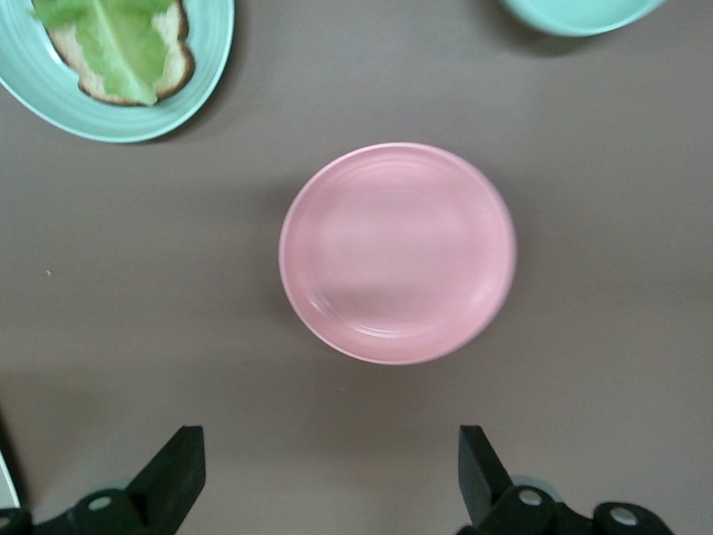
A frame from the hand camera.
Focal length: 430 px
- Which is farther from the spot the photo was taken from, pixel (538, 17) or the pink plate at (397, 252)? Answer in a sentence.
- Of pixel (538, 17) and the pink plate at (397, 252), the one with the larger depth is the pink plate at (397, 252).
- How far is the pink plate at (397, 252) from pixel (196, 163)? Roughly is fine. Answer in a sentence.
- The distance of the pink plate at (397, 252) from pixel (196, 163) is about 190 mm.
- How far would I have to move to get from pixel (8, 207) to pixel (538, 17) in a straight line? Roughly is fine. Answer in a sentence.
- The segment joining pixel (8, 207) and pixel (538, 17) has a length of 464 mm.
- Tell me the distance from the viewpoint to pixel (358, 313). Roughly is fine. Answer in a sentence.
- The estimated depth of pixel (358, 313) from the camera is 404 mm.
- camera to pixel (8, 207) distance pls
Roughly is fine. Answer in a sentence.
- The depth of pixel (8, 207) is 384 mm.
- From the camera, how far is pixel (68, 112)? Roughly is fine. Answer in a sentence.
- Pixel (68, 112) sits 341 mm from the camera.
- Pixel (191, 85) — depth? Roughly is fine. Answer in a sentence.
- In camera coordinates, pixel (191, 85) has a depth of 341 mm.
